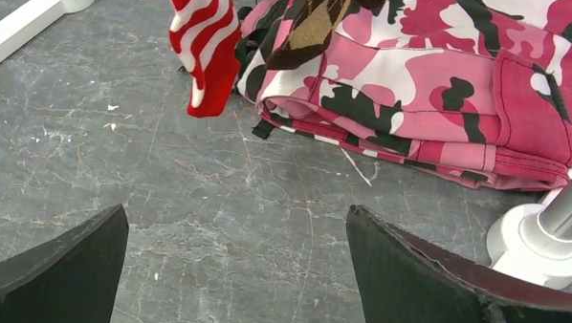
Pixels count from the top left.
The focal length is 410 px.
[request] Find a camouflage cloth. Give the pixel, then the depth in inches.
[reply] (460, 79), 14.7 inches
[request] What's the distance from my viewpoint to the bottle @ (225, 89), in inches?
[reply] Bottle not visible
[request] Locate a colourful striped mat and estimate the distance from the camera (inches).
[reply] Not found
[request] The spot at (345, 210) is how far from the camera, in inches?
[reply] 13.4
